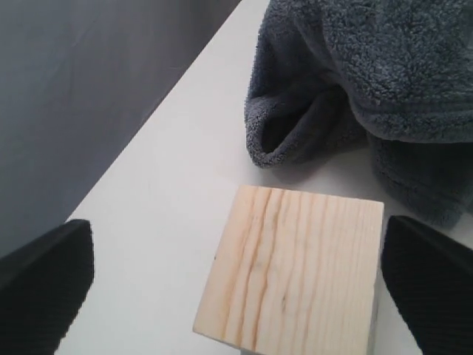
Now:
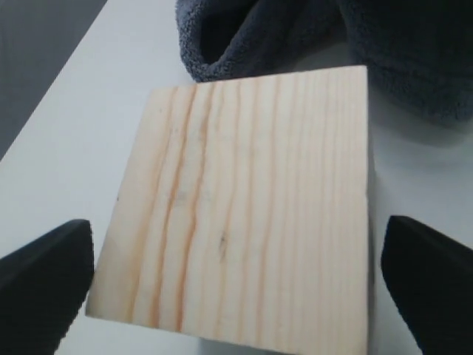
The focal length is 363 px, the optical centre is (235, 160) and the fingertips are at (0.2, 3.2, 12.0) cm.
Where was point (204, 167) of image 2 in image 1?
[274, 248]
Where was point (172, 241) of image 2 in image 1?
[251, 293]
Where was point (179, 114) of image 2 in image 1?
[259, 207]
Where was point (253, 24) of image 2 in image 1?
[302, 130]
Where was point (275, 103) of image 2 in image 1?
[321, 213]
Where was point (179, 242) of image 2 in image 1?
[256, 294]
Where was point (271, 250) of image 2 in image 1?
[313, 312]
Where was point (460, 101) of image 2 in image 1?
[444, 216]
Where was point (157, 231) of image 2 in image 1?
[241, 284]
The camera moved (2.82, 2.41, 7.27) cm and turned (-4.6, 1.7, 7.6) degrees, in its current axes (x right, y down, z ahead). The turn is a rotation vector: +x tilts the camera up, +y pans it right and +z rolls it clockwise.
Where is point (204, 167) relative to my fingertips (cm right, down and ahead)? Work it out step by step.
Match in image 1: (274, 248)
Lens distortion: small
Corrected for the turn = (274, 248) rotated by (4.6, -1.7, -7.6) degrees = (272, 212)
Shift in x = 272 - 204 = 68 px
Pixels from centre = 272 - 235 = 37 px
Depth = (focal length · move right - pixels from centre · move ahead) / shift = (363 · 2.82 - 37 · 7.27) / 68 = (1023.66 - 268.99) / 68 = 754.67 / 68 = 11.1 cm
Right of the camera = (x - centre x) · depth / focal length = (204 - 235) · 11.1 / 363 = -0.9 cm
Down from the camera = (y - centre y) · depth / focal length = (167 - 160) · 11.1 / 363 = 0.2 cm
Offset = (right, down, depth) - fingertips = (-0.9, 0.2, 11.1) - (0.2, 3.2, 12.0) = (-1.1, -3.0, -0.9) cm
Would the fingertips close on that exact spot? no
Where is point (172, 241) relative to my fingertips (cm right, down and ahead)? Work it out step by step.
Match in image 1: (251, 293)
Lens distortion: small
Corrected for the turn = (251, 293) rotated by (4.6, -1.7, -7.6) degrees = (255, 258)
Shift in x = 255 - 172 = 83 px
Pixels from centre = 255 - 235 = 20 px
Depth = (focal length · move right - pixels from centre · move ahead) / shift = (363 · 2.82 - 20 · 7.27) / 83 = (1023.66 - 145.4) / 83 = 878.26 / 83 = 10.6 cm
Right of the camera = (x - centre x) · depth / focal length = (172 - 235) · 10.6 / 363 = -1.8 cm
Down from the camera = (y - centre y) · depth / focal length = (241 - 160) · 10.6 / 363 = 2.4 cm
Offset = (right, down, depth) - fingertips = (-1.8, 2.4, 10.6) - (0.2, 3.2, 12.0) = (-2.0, -0.8, -1.4) cm
Would the fingertips close on that exact spot? maybe
